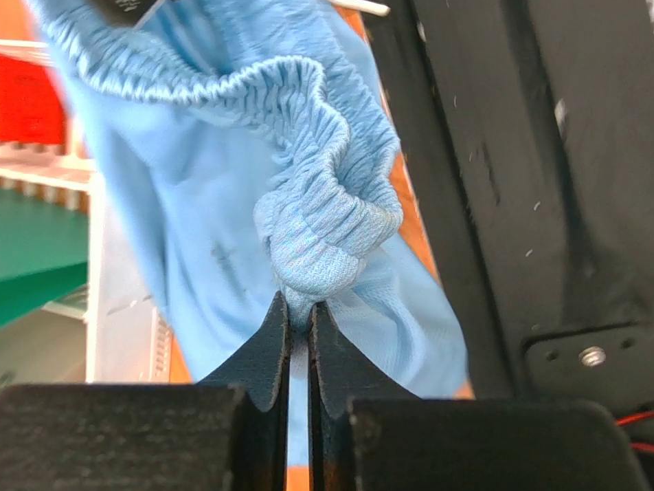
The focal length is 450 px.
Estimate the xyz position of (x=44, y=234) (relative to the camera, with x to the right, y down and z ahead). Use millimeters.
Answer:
(-196, -7, 298)

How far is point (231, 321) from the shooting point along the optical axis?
29.9 cm

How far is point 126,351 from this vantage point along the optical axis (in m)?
0.308

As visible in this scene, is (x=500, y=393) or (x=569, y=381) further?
(x=500, y=393)

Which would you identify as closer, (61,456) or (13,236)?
(61,456)

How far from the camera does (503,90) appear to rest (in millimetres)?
274

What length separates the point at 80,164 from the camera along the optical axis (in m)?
0.359

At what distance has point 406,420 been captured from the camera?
33mm

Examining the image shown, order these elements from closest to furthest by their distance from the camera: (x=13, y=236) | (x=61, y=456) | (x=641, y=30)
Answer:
1. (x=61, y=456)
2. (x=641, y=30)
3. (x=13, y=236)

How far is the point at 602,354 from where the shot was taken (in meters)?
0.277

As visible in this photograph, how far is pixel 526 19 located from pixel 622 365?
0.213 metres

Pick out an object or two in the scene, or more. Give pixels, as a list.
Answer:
- shorts [209, 204]

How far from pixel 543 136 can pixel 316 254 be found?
0.204 metres

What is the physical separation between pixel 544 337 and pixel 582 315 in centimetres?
2.6

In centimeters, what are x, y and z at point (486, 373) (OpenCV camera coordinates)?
(10.7, 8.6, 30.4)

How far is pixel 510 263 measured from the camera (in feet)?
0.946

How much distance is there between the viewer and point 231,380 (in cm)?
8.0

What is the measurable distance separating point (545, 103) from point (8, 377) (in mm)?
365
